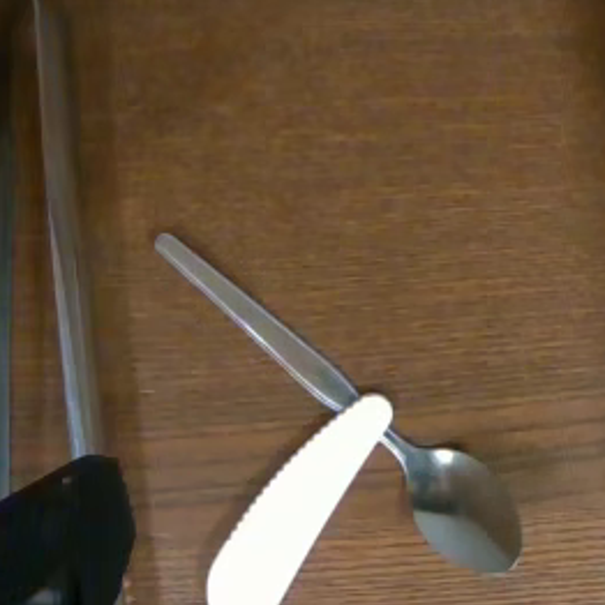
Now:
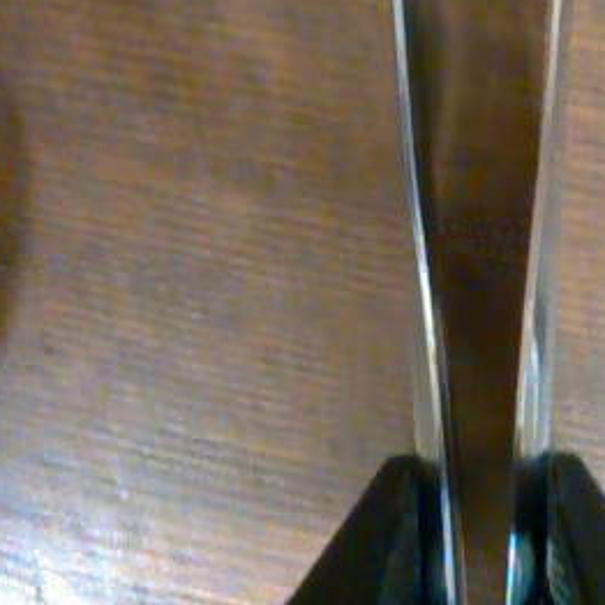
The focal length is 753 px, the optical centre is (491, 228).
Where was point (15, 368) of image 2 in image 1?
out of view
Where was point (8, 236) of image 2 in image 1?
out of view
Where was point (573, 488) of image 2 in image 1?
on the gripper
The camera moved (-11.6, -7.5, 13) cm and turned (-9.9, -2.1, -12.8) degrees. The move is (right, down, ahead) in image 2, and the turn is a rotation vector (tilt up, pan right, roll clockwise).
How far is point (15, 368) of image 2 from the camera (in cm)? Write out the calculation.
Match in image 1: out of view, so can't triangulate
Depth ≈ 9.7 cm
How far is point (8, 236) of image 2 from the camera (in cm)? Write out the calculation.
Match in image 1: out of view, so can't triangulate
Depth ≈ 9.6 cm
